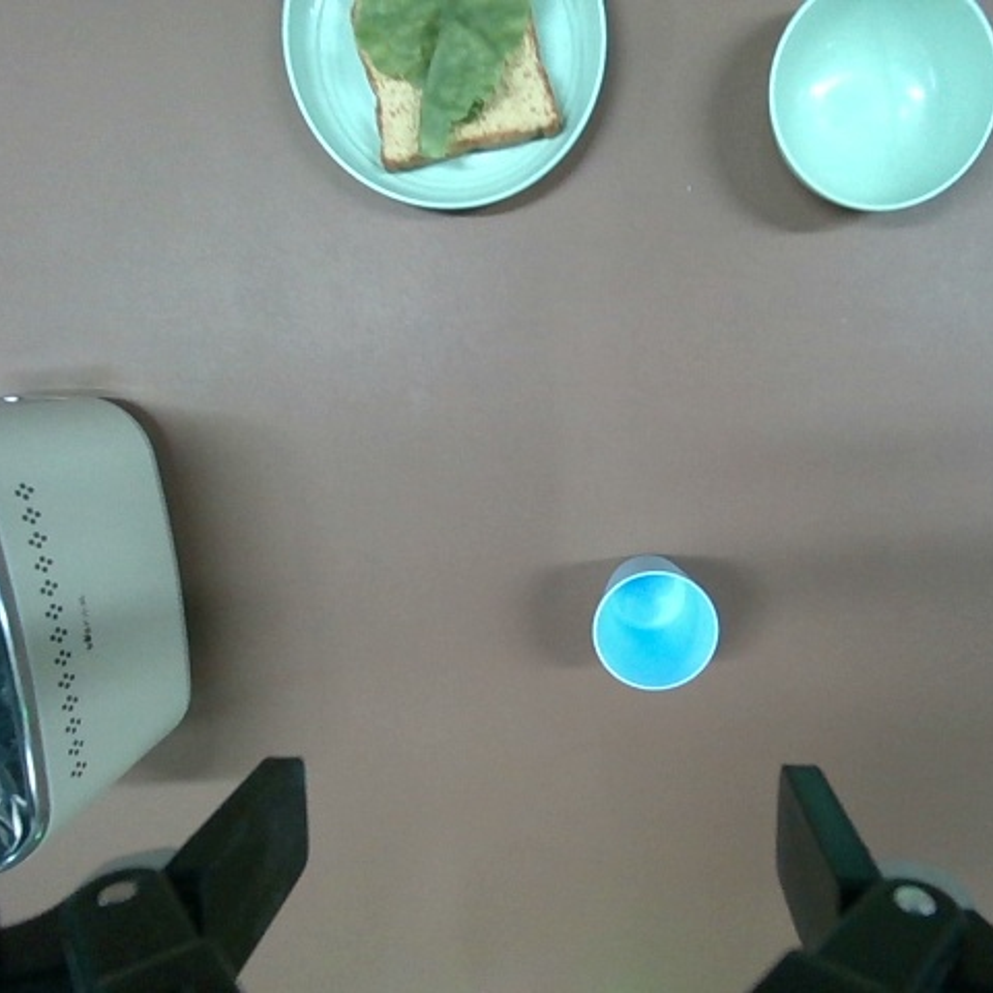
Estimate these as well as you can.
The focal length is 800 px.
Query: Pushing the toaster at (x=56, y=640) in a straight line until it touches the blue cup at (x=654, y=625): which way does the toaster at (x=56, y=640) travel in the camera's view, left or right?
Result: right
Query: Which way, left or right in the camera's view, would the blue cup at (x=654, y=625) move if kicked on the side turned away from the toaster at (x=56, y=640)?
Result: left
